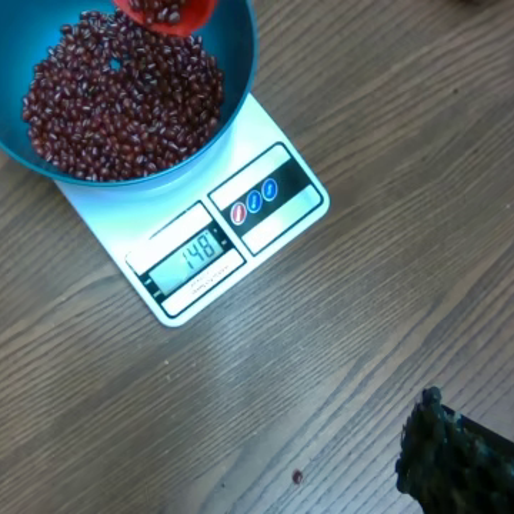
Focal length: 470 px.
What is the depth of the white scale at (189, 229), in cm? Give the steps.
Physical span ~ 15.3 cm
Edges: (113, 258), (283, 132)
Apparent span = sqrt((283 - 113)**2 + (258 - 132)**2) = 212 px
Distance = focal length * physical span / apparent span = 470 * 15.3 / 212 = 33.9 cm
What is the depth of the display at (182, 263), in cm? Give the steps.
Physical span ~ 5.2 cm
Edges: (157, 284), (215, 239)
Apparent span = sqrt((215 - 157)**2 + (284 - 239)**2) = 73 px
Distance = focal length * physical span / apparent span = 470 * 5.2 / 73 = 33.5 cm
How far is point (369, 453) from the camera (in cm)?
33.1
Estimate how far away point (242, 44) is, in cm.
28.0
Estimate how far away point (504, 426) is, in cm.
33.5
